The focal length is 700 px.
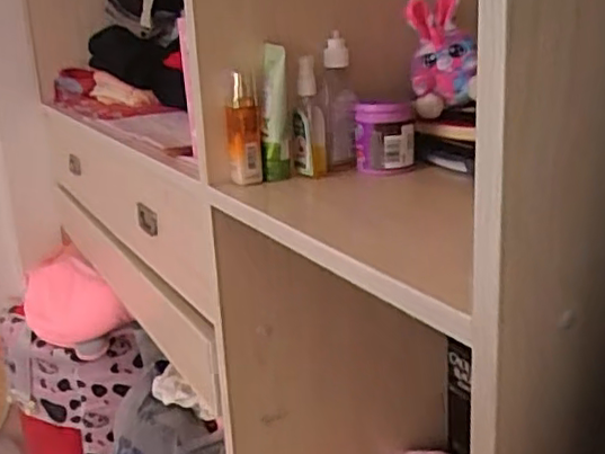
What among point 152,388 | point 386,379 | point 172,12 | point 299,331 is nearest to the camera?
point 299,331

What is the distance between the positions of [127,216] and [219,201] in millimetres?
429

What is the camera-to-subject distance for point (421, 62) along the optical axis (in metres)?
0.795

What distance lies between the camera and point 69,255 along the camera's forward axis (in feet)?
4.794

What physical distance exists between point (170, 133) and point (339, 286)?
40.9 centimetres

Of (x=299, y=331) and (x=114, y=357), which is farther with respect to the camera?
(x=114, y=357)

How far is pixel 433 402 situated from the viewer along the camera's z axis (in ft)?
3.244

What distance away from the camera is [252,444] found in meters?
0.898

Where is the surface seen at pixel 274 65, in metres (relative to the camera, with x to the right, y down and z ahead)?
(-0.029, -0.168, 0.722)

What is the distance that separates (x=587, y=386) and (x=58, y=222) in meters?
1.438

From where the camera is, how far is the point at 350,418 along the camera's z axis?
925 millimetres

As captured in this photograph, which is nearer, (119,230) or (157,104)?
(119,230)

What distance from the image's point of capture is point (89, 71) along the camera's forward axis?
4.890ft

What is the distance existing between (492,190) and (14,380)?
4.273 ft

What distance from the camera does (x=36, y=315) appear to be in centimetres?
136.1

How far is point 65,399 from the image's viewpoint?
4.613 feet

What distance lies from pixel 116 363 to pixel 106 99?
53.0 cm

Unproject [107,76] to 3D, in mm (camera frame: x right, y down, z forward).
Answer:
(-413, -320, 1461)

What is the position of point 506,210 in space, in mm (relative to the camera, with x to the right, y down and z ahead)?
(118, -10, 406)

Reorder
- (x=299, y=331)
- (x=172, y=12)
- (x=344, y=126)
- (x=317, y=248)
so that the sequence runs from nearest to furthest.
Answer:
(x=317, y=248), (x=344, y=126), (x=299, y=331), (x=172, y=12)

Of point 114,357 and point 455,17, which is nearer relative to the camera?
point 455,17

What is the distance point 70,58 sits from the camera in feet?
5.018

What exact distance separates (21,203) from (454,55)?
126.2cm
